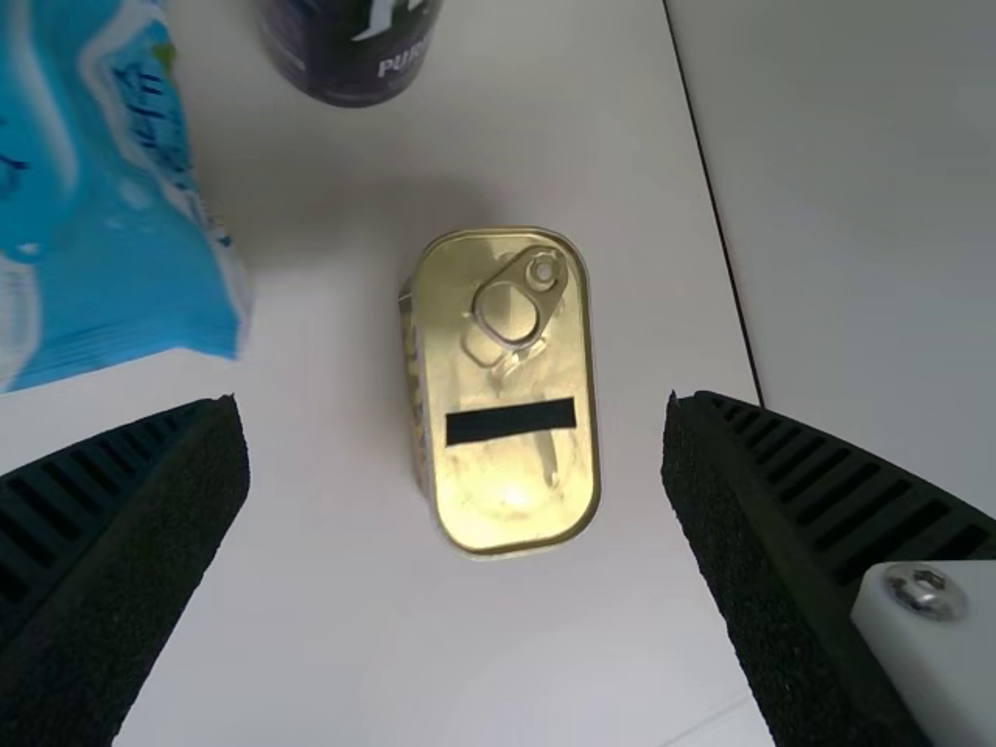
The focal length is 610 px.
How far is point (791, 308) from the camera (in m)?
0.238
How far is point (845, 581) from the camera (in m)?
0.070
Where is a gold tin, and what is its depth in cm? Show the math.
Position in the image: (512, 480)
Edges: (488, 229), (511, 553)
Apparent span = √((511 − 488)² + (553 − 229)²) = 325 px
Real span ≈ 8.7 cm
Depth = focal length × real span / apparent span = 610 × 8.7 / 325 = 16.3 cm
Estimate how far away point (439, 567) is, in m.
0.230
